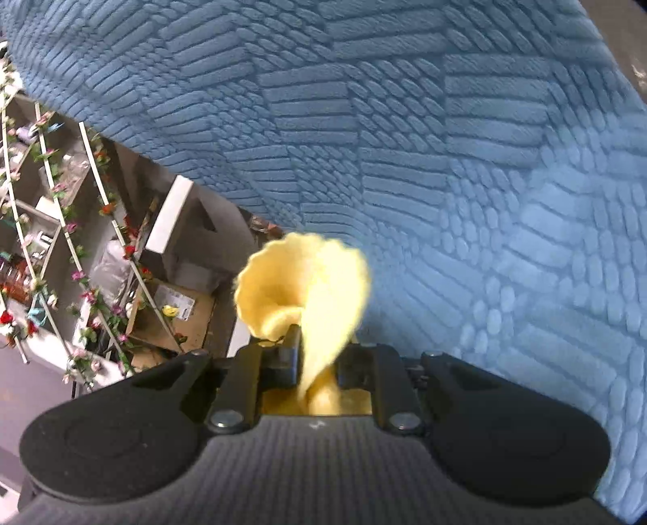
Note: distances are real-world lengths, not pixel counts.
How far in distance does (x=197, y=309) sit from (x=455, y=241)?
873mm

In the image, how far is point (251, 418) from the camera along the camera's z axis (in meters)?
0.057

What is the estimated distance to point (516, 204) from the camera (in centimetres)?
13.3

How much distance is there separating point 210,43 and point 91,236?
1475mm

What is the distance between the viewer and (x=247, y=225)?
2.994ft

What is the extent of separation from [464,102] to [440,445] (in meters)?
0.148

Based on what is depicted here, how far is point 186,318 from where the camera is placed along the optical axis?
873mm

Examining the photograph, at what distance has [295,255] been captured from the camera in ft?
0.402

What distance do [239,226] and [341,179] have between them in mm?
734

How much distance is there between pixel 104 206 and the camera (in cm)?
46.4

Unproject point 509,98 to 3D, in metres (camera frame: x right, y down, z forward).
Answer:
(0.094, -0.079, 0.108)

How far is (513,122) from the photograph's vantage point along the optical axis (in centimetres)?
11.5

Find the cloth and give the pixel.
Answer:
(307, 291)

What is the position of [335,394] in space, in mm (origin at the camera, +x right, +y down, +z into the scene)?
(6, 41, 87)

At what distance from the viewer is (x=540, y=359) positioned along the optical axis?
0.096m

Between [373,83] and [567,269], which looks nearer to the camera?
[567,269]

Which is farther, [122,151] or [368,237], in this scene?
[122,151]

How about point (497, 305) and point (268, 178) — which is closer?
point (497, 305)
